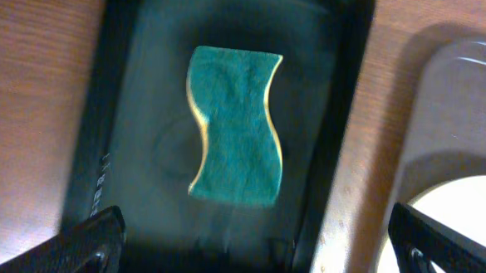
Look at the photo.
Question: Do I correct left or right to get aligned with the sponge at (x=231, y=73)? Reply in plain English.
Answer: Should be left.

Question: What advance is still needed to bring the fingertips level with the sponge? Reply in plain English.
Answer: That'd be 0.123 m.

